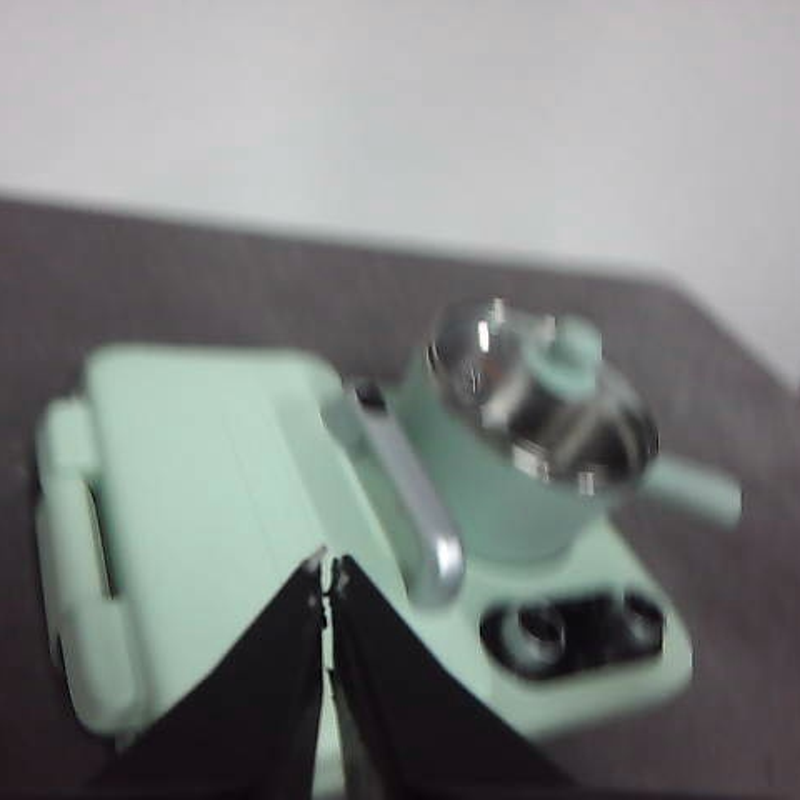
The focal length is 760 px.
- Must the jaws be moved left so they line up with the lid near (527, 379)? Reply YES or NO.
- NO
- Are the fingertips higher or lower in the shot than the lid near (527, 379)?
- lower
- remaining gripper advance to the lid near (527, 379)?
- about 33.4 centimetres
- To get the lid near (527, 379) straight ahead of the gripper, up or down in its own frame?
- down
